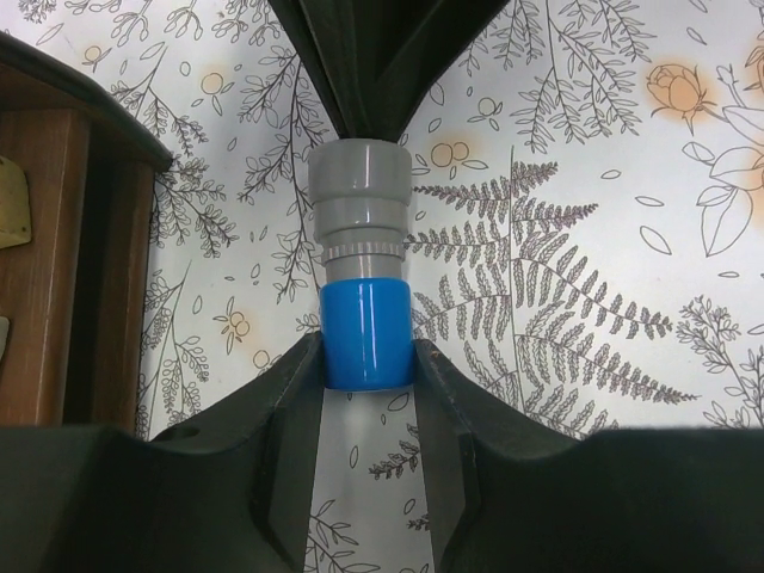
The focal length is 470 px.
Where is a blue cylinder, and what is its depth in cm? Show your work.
Position in the image: (364, 310)
Endpoints: (364, 279), (370, 390)
Size in the image = √((370 − 364)² + (390 − 279)²) = 111 px
Physical size ≈ 3.1 cm
Depth = focal length × physical size ÷ size in the image = 470 × 3.1 ÷ 111 = 13.1 cm
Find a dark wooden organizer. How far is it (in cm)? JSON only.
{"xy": [54, 349], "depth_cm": 12.2}
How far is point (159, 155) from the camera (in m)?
0.168
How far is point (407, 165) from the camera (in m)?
0.144
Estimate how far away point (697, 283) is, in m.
0.149
